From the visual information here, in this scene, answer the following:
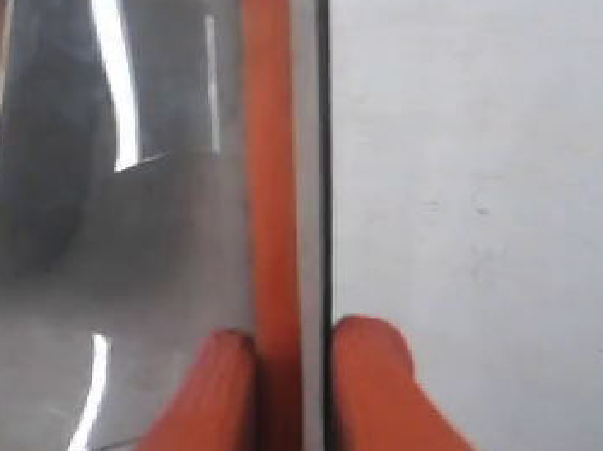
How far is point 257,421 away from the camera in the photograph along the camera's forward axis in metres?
0.109

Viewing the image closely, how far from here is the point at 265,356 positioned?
0.108 meters

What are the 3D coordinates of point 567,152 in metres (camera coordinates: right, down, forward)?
(0.080, -0.022, 0.255)

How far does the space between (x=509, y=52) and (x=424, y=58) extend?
0.089 feet

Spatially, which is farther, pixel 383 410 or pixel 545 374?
pixel 545 374

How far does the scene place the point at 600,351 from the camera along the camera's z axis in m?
0.250

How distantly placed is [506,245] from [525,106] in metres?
0.043

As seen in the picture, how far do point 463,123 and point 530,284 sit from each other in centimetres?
5.4

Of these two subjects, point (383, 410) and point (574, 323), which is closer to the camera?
point (383, 410)

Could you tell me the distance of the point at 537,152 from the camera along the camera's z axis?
10.18 inches

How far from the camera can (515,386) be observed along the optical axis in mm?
258

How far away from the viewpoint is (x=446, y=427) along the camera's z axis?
9.0cm

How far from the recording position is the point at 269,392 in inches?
4.30

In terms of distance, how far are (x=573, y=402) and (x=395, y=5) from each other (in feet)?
0.445

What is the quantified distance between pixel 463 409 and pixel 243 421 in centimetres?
17.9

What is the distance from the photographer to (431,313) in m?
0.268

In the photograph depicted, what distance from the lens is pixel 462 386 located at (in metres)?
0.263

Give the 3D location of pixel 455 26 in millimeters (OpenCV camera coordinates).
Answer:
(50, -64, 270)

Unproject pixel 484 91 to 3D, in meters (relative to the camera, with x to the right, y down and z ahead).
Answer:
(0.058, -0.043, 0.265)

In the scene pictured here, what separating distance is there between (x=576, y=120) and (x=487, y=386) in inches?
3.35
